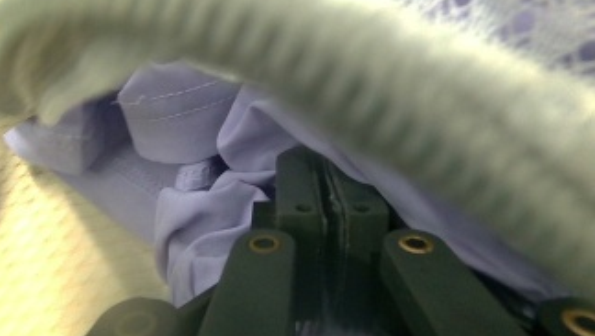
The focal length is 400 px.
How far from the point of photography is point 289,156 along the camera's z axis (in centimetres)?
10.0

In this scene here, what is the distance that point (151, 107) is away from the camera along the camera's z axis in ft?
0.378

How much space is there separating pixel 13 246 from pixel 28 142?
0.124 ft

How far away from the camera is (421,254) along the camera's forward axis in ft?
0.224

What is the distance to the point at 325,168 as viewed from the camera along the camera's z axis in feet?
0.313

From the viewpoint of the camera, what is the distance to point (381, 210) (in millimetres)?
79

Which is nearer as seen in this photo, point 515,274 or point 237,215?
point 515,274

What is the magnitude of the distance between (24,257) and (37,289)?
0.046 ft

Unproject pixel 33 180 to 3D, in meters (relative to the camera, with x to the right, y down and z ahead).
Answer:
(-0.101, 0.005, 0.148)

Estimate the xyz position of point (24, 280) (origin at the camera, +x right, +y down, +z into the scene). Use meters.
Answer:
(-0.090, 0.037, 0.129)

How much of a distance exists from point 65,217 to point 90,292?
0.032m

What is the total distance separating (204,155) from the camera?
123 millimetres

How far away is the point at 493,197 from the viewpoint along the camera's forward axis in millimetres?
77

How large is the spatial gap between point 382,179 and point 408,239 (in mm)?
17

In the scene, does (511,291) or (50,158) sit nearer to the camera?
(511,291)

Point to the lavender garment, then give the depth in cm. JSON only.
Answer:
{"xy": [195, 147], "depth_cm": 12.2}

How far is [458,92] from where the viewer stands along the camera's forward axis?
77 millimetres

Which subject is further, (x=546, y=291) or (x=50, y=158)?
(x=50, y=158)
